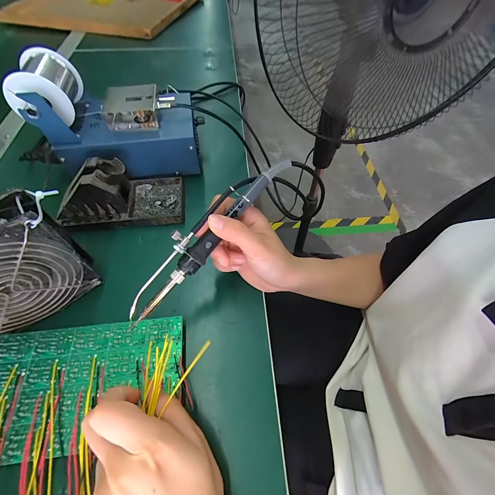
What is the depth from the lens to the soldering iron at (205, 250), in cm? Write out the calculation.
Edge pixels: (287, 159), (131, 328)
Real span across the view ≈ 20.8 cm
Apparent span = √((287 - 131)² + (328 - 159)²) = 230 px
Focal length ≈ 250 px
Depth = focal length × real span / apparent span = 250 × 20.8 / 230 = 22.6 cm
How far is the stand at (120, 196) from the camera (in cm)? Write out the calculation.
Edge pixels: (65, 192), (184, 191)
Real span across the view ≈ 15.4 cm
Apparent span = √((184 - 65)² + (192 - 191)²) = 119 px
Depth = focal length × real span / apparent span = 250 × 15.4 / 119 = 32.4 cm
